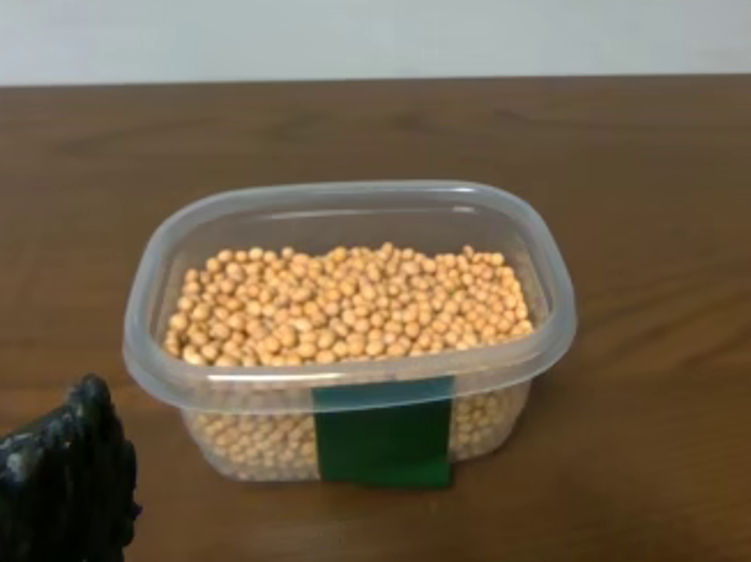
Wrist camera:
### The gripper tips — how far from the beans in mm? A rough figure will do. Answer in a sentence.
The beans are 187 mm away.

